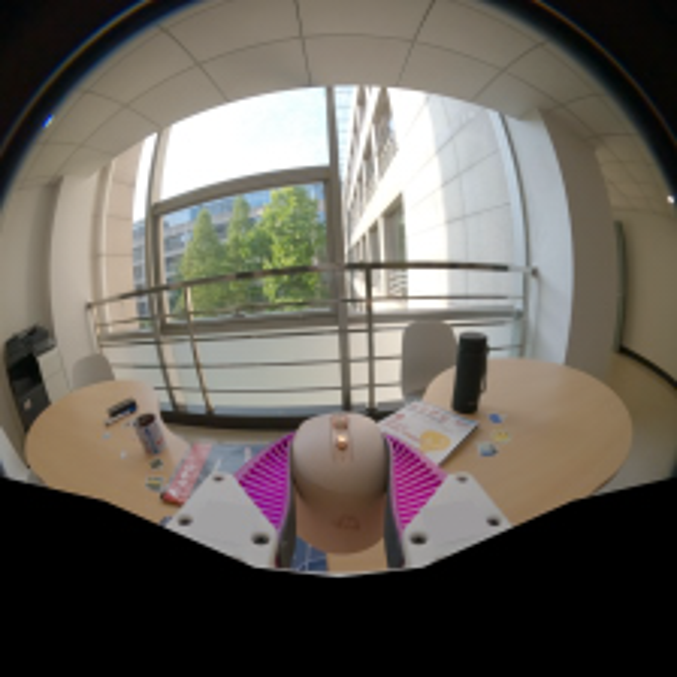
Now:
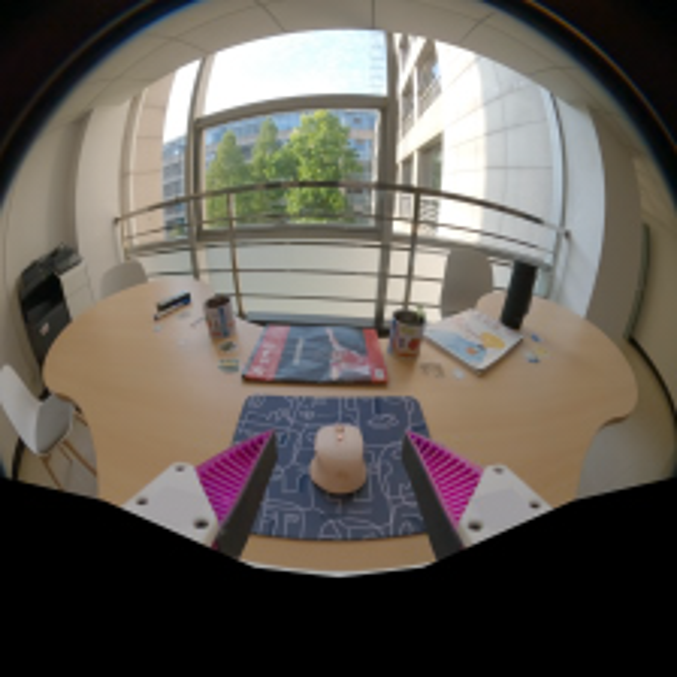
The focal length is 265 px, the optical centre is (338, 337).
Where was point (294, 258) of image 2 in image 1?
[254, 351]
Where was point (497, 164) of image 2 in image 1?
[455, 216]
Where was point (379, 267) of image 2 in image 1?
[339, 352]
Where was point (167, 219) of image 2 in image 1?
[133, 310]
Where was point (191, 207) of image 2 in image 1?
[154, 299]
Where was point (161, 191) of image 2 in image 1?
[131, 278]
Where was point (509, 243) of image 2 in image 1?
[473, 300]
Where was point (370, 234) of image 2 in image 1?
[326, 319]
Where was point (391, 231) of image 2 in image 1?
[346, 313]
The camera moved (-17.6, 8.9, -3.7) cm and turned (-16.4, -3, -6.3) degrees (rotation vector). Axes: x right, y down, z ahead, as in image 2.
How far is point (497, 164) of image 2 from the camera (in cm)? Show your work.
In image 1: (455, 216)
Lens distortion: too large to triangulate
Estimated depth ≈ 216.5 cm
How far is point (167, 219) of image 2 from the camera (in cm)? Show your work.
In image 1: (133, 310)
Lens distortion: too large to triangulate
Estimated depth ≈ 180.8 cm
